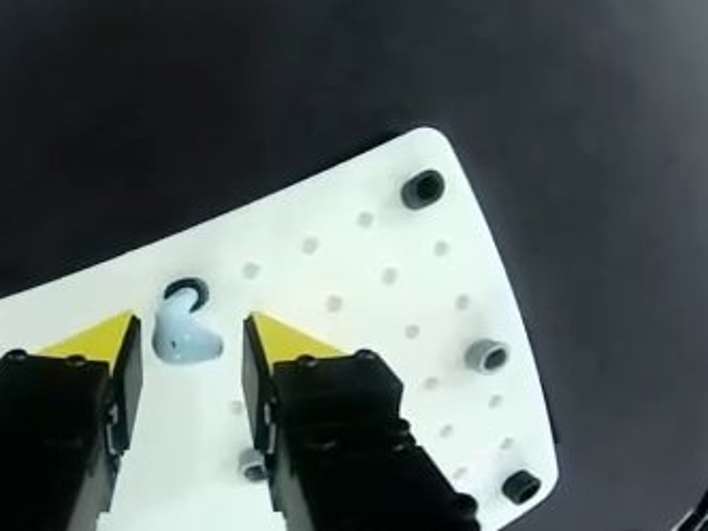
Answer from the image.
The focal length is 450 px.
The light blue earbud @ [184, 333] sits 4.0 inches from the camera.
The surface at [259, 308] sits 5.5 inches from the camera.
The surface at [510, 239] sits 6.4 inches from the camera.
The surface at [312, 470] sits 2.9 inches from the camera.
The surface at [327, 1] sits 6.0 inches from the camera.
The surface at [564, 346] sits 6.6 inches from the camera.
